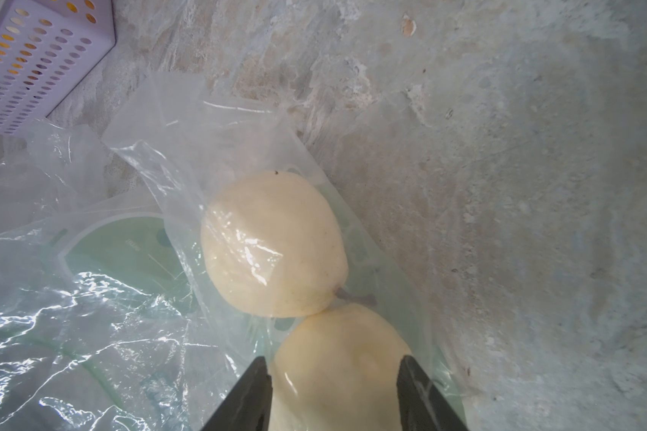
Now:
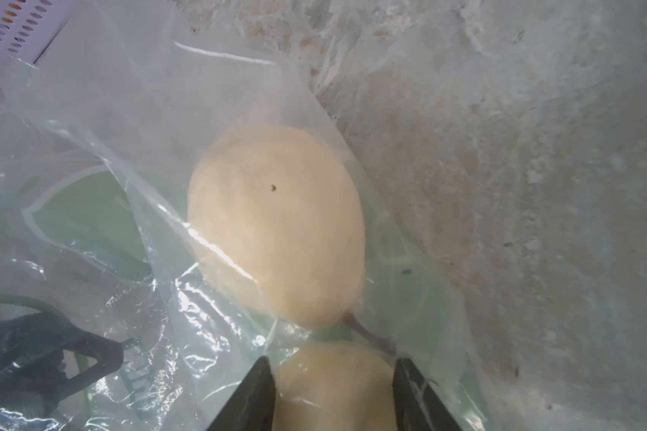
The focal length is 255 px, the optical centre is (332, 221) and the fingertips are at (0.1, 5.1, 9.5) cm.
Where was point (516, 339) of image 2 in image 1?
[466, 345]
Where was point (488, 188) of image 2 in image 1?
[437, 226]
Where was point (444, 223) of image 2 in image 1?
[407, 255]
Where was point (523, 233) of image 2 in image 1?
[464, 261]
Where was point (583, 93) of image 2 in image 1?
[496, 156]
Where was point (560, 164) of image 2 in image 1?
[486, 209]
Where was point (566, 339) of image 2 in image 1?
[501, 343]
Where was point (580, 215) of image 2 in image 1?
[503, 246]
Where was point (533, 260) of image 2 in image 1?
[473, 282]
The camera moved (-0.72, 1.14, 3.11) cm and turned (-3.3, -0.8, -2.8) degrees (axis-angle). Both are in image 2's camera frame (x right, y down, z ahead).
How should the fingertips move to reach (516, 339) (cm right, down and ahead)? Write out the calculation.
Same point in image 1: (466, 345)
Lens distortion: small
With the camera's turn undone = (466, 345) rotated by (3.3, 0.8, 2.8) degrees = (461, 334)
Shift in x = 461 − 516 = -55 px
Pixels from centre = 461 − 332 = 129 px
Depth = (focal length × move right − pixels from centre × move ahead) ÷ shift = (255 × (-0.72) − 129 × 3.11) ÷ (-55) = (-183.6 − 401.19) ÷ (-55) = -584.79 ÷ (-55) = 10.6 cm
Right of the camera ≈ 7.7 cm
Down from the camera ≈ 4.6 cm
Offset = (right, down, depth) − fingertips = (7.7, 4.6, 10.6) − (0.1, 5.1, 9.5) = (7.6, -0.5, 1.1) cm
Is that point where the fingertips would close? no
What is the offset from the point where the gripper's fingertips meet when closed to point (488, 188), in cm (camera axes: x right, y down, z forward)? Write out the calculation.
Same point in image 1: (437, 226)
Lens distortion: small
With the camera's turn undone = (437, 226) rotated by (3.3, 0.8, 2.8) degrees = (441, 217)
Shift in x = 441 − 488 = -47 px
Pixels from centre = 441 − 332 = 109 px
Depth = (focal length × move right − pixels from centre × move ahead) ÷ shift = (255 × (-0.72) − 109 × 3.11) ÷ (-47) = (-183.6 − 338.99) ÷ (-47) = -522.59 ÷ (-47) = 11.1 cm
Right of the camera = (x − centre x) × depth ÷ focal length = (488 − 332) × 11.1 ÷ 255 = 6.8 cm
Down from the camera = (y − centre y) × depth ÷ focal length = (188 − 221) × 11.1 ÷ 255 = -1.4 cm
Offset = (right, down, depth) − fingertips = (6.8, -1.4, 11.1) − (0.1, 5.1, 9.5) = (6.7, -6.5, 1.6) cm
Is that point where the fingertips would close? no
